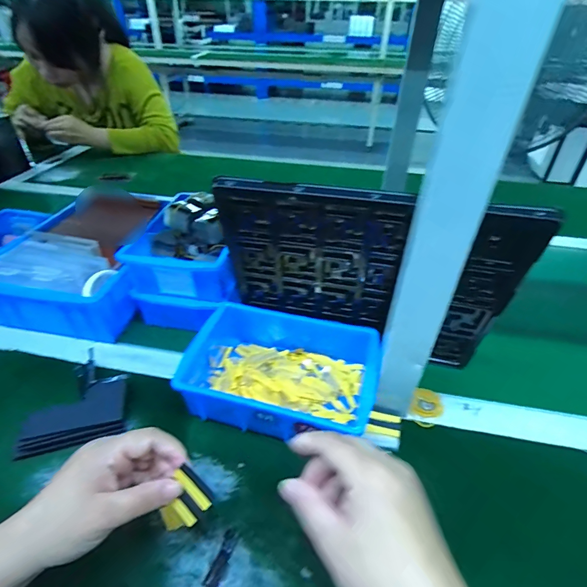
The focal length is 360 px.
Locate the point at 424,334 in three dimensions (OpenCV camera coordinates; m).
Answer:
(0.119, 0.038, 0.332)

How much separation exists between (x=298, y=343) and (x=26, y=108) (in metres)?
1.148

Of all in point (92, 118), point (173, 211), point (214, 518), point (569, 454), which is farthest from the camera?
point (92, 118)

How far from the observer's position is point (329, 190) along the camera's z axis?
31.8cm

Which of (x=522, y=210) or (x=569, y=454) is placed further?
(x=569, y=454)

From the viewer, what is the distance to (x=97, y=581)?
0.277 metres

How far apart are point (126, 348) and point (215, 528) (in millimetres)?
265

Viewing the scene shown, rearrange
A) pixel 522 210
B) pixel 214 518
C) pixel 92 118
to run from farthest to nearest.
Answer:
1. pixel 92 118
2. pixel 214 518
3. pixel 522 210

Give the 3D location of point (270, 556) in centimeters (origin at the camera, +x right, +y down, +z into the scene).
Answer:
(-1.9, 22.1, 30.6)

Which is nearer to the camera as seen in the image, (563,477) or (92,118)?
(563,477)

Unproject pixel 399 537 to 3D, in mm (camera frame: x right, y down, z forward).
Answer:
(55, 127, 189)

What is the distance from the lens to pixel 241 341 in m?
0.489

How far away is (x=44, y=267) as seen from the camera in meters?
0.504

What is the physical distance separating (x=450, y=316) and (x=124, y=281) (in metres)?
0.418

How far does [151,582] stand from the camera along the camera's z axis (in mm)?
290

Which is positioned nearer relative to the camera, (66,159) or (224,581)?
(224,581)

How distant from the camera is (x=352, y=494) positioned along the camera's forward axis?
209mm

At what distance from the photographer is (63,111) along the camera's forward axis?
1.185m

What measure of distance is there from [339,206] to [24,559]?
1.114 ft

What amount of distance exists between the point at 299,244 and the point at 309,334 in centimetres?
14.1

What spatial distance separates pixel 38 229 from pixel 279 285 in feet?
1.437

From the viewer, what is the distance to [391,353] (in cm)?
35.8

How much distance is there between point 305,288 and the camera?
424 millimetres
